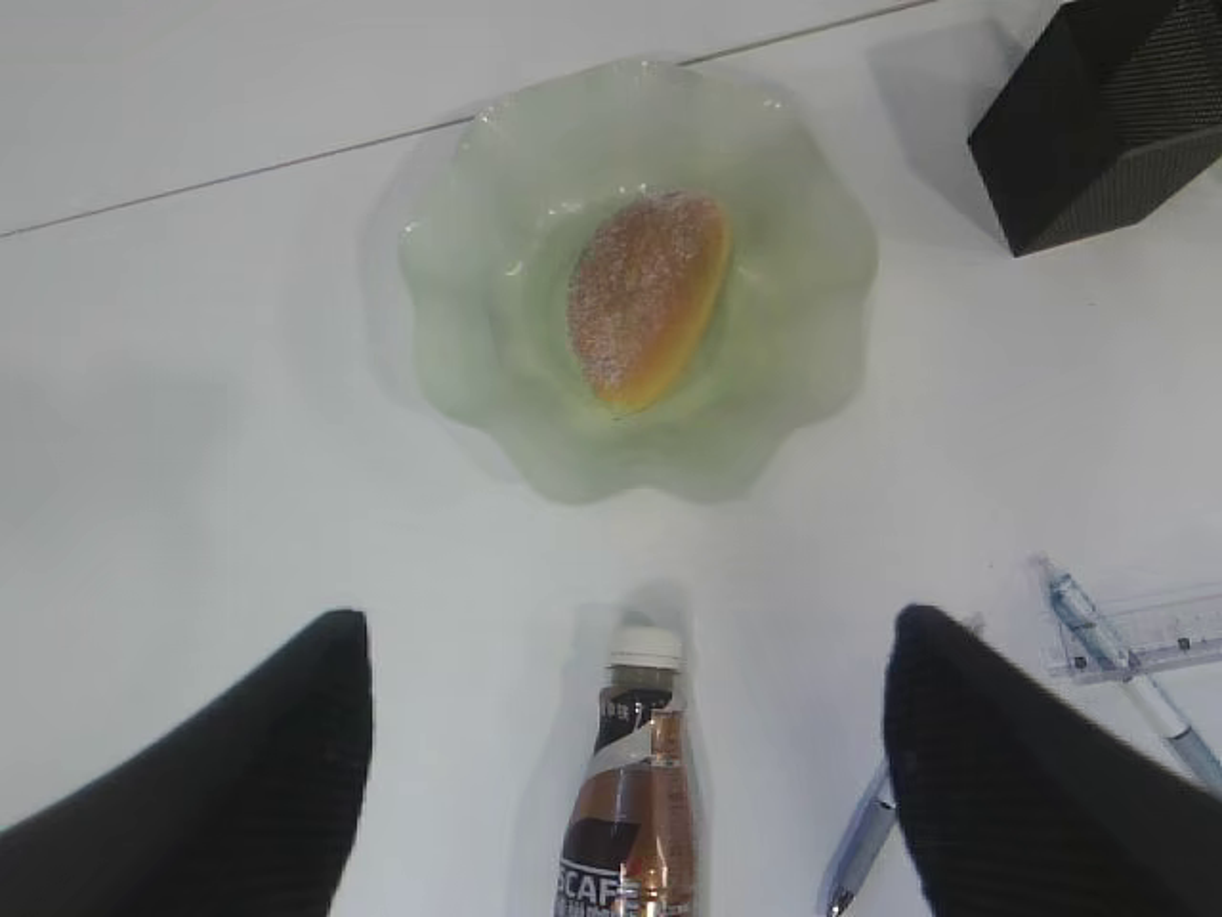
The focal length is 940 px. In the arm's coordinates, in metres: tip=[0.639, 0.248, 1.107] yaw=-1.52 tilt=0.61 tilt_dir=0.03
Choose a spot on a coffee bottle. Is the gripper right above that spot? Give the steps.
Coffee bottle: at (631, 805)
Going straight down, the gripper lands at: (608, 665)
Gap right in the image ≈ 0.009 m
Gap up in the image ≈ -0.055 m
Image right, in the arm's axes = (cos(yaw), sin(yaw)) = (cos(-1.52), sin(-1.52)) = (0.051, -0.999)
Image up, in the arm's axes = (-sin(yaw), cos(yaw)) = (0.999, 0.051)
Move = gap right × image right + gap up × image up = 0.009 × (0.051, -0.999) + (-0.055) × (0.999, 0.051) = (-0.054, -0.012) m
New position = tip + move = (0.639, 0.248) + (-0.054, -0.012) = (0.585, 0.236) m
Distance to move = √((-0.054)² + (-0.012)²) = 0.055 m
Lined up (within 0.02 m)? 0.055 ≥ 0.02, so no
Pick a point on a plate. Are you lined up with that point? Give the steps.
Plate: at (802, 365)
Going straight down, the gripper lands at: (608, 665)
Gap right in the image ≈ 0.092 m
Gap up in the image ≈ 0.139 m
Image right, in the arm's axes = (cos(yaw), sin(yaw)) = (cos(-1.52), sin(-1.52)) = (0.051, -0.999)
Image up, in the arm's axes = (-sin(yaw), cos(yaw)) = (0.999, 0.051)
Move = gap right × image right + gap up × image up = 0.092 × (0.051, -0.999) + 0.139 × (0.999, 0.051) = (0.144, -0.085) m
New position = tip + move = (0.639, 0.248) + (0.144, -0.085) = (0.783, 0.163) m
Distance to move = √(0.144² + (-0.085)²) = 0.167 m
Lined up (within 0.02 m)? 0.167 ≥ 0.02, so no
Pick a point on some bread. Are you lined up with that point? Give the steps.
Bread: at (648, 295)
Going straight down, the gripper lands at: (608, 665)
Gap right in the image ≈ 0.016 m
Gap up in the image ≈ 0.158 m
Image right, in the arm's axes = (cos(yaw), sin(yaw)) = (cos(-1.52), sin(-1.52)) = (0.051, -0.999)
Image up, in the arm's axes = (-sin(yaw), cos(yaw)) = (0.999, 0.051)
Move = gap right × image right + gap up × image up = 0.016 × (0.051, -0.999) + 0.158 × (0.999, 0.051) = (0.159, -0.008) m
New position = tip + move = (0.639, 0.248) + (0.159, -0.008) = (0.798, 0.240) m
Distance to move = √(0.159² + (-0.008)²) = 0.159 m
Lined up (within 0.02 m)? 0.159 ≥ 0.02, so no
